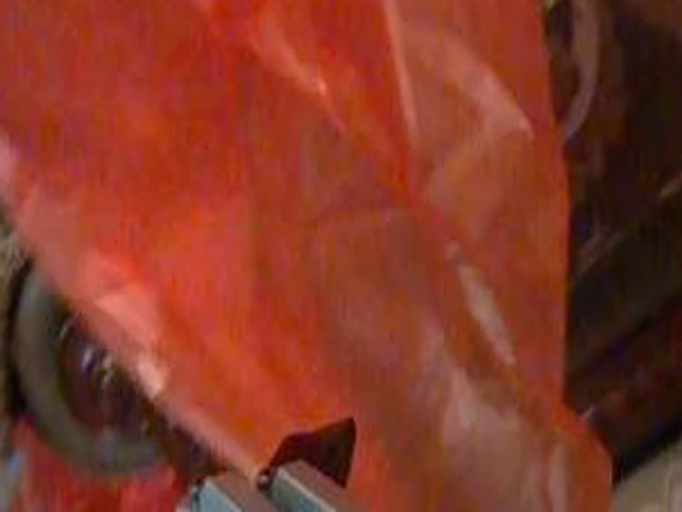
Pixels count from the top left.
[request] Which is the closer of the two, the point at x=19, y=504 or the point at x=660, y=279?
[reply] Pretty sure it's the point at x=660, y=279.
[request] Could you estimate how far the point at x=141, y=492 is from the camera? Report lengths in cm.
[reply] Close to 120.6 centimetres.
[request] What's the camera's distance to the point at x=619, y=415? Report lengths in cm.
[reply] That's 75.7 centimetres.
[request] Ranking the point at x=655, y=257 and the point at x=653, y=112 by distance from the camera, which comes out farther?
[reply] The point at x=655, y=257 is more distant.
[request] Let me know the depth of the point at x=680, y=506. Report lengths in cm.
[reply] It's 76.2 centimetres away.
